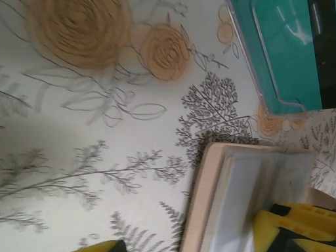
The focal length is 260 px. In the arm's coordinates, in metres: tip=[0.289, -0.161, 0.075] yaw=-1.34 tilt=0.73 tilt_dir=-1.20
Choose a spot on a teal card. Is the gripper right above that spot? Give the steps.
Teal card: pixel (298, 52)
Going straight down, the gripper lands at: (128, 193)
Offset right in the picture ~ 0.099 m
Offset up in the picture ~ 0.069 m
Picture right, in the arm's axes = (cos(yaw), sin(yaw)) = (cos(-1.34), sin(-1.34)) = (0.229, -0.973)
Picture up, in the arm's axes = (-sin(yaw), cos(yaw)) = (0.973, 0.229)
Move = offset right * picture right + offset up * picture up = 0.099 * (0.229, -0.973) + 0.069 * (0.973, 0.229) = (0.090, -0.081) m
Goal = tip + move = (0.289, -0.161) + (0.090, -0.081) = (0.379, -0.242) m
Distance to move = sqrt(0.090**2 + (-0.081)**2) = 0.121 m
Lined up (within 0.02 m)? 0.121 >= 0.02, so no
